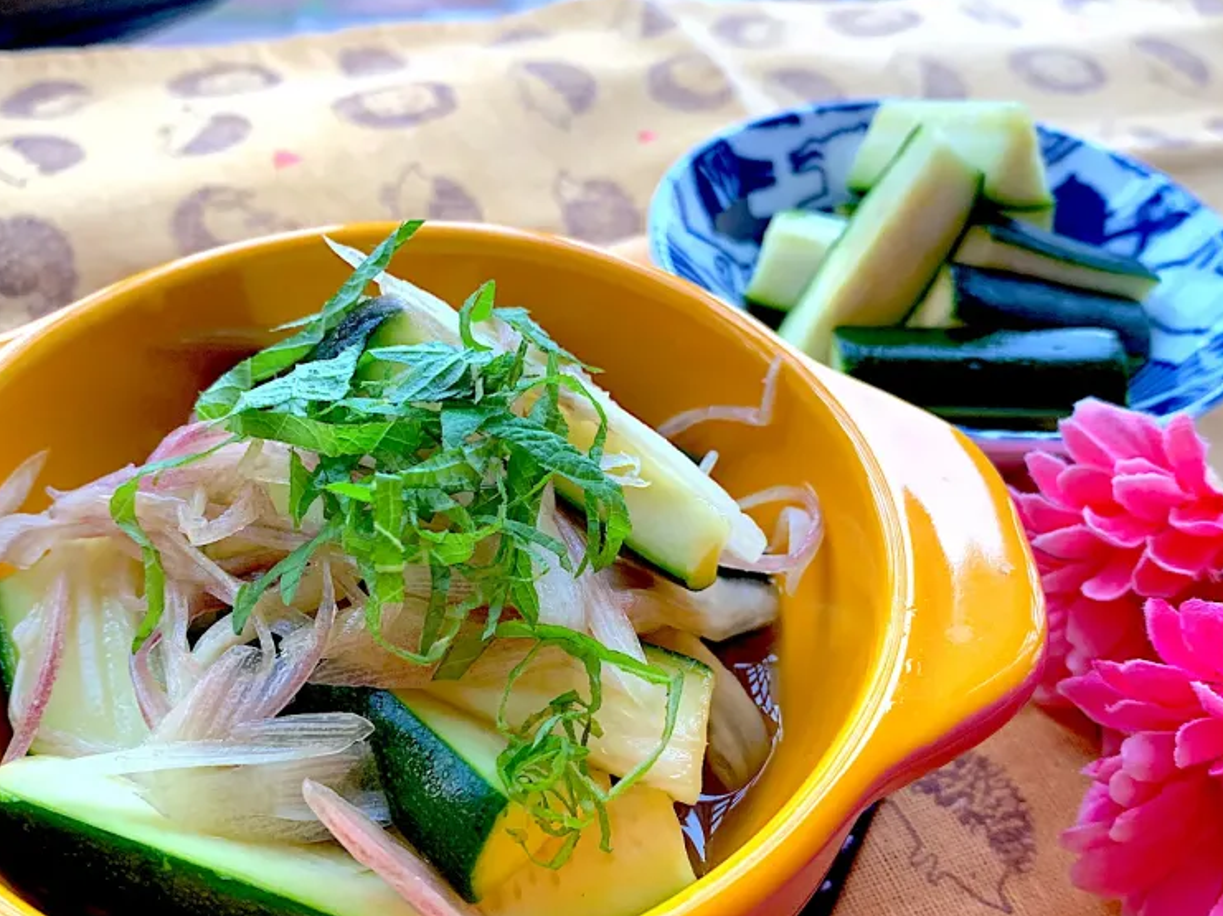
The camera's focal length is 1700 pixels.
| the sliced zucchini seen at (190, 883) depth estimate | 0.19m |
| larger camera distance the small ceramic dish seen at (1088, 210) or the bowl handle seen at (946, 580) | the small ceramic dish |
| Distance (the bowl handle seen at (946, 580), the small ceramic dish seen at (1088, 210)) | 0.16m |
